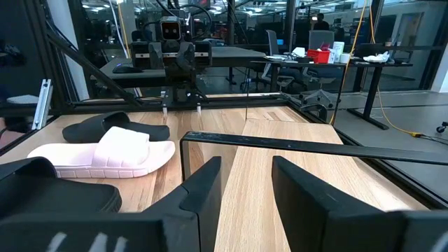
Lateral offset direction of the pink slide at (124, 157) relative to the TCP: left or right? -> Pretty sure it's left.
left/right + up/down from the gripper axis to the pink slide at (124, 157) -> It's 18.6 cm left and 12.8 cm down.
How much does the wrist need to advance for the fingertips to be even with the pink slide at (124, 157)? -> About 24.6 cm.
